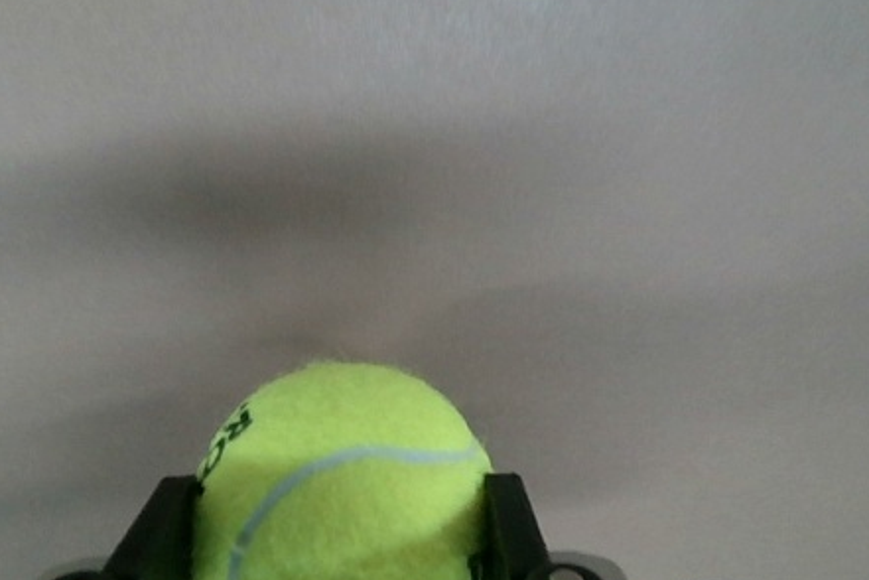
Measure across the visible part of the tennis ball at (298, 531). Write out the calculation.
Actual size ~ 5.4 cm
Edge pixels: (194, 531), (481, 531)
Size in pixels = 481 - 194 = 287 px
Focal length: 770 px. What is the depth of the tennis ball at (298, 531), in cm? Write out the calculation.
Depth = focal length * actual size / size in pixels = 770 * 5.4 / 287 = 14.5 cm
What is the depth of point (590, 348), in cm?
21.3
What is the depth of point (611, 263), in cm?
20.8
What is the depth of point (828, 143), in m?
0.202
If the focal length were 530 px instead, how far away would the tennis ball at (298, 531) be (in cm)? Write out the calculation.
Depth = focal length * actual size / size in pixels = 530 * 5.4 / 287 = 10.0 cm
